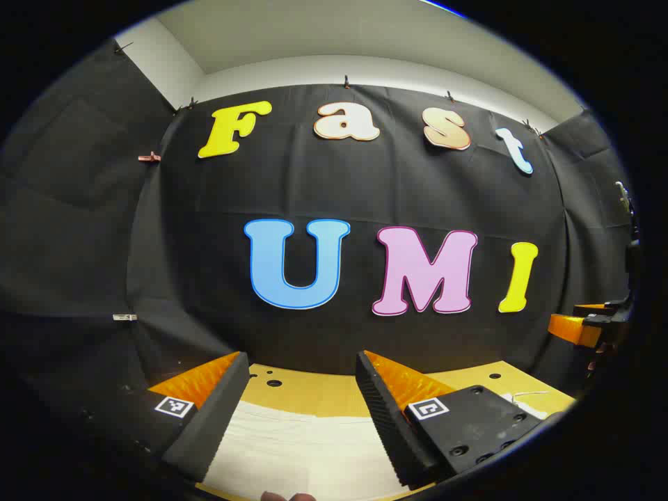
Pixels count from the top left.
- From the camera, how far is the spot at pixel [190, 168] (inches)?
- 25.7 inches
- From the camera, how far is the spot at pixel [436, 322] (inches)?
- 25.4 inches
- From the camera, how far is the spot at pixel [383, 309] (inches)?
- 25.2 inches
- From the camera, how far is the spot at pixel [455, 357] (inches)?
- 25.8 inches
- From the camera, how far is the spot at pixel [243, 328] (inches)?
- 26.6 inches
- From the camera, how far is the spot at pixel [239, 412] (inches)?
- 16.8 inches
